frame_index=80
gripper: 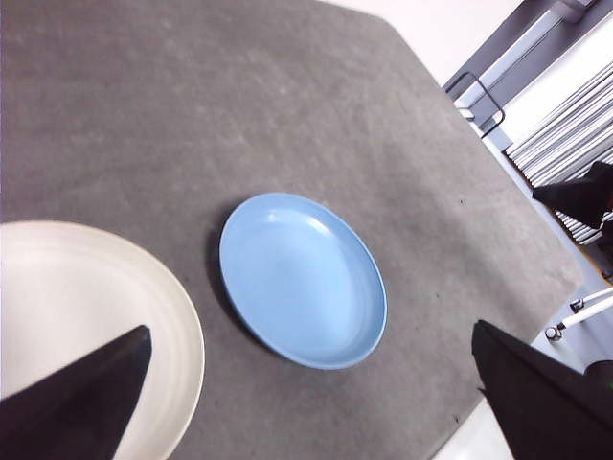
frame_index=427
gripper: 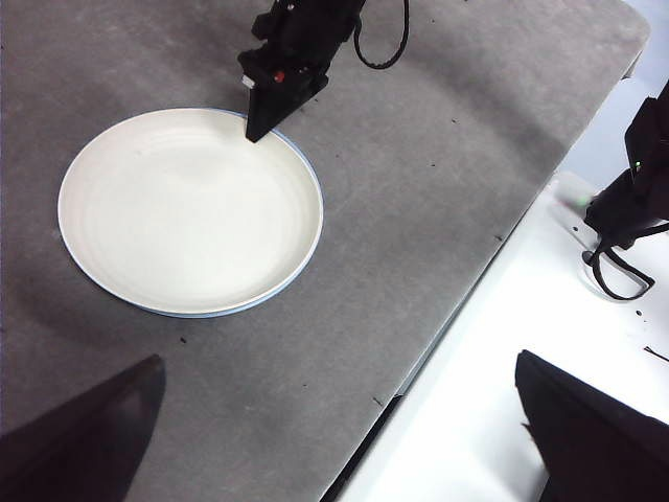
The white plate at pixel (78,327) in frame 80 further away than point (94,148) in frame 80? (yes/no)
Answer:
No.
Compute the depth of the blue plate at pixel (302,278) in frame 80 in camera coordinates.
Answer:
Around 46.2 cm.
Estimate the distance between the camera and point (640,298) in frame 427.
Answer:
Around 48.5 cm.
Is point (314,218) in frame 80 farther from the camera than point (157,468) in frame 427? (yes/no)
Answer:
Yes.
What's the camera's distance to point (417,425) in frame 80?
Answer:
Around 44.9 cm.
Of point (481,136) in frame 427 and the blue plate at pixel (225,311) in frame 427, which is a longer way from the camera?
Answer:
Point (481,136) in frame 427.
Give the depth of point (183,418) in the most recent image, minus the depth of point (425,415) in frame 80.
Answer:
-12.4 cm.
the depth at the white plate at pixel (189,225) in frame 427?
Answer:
Around 40.6 cm.
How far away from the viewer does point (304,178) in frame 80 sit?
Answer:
Around 56.9 cm.
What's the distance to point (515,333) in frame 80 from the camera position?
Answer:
Around 64.8 cm.
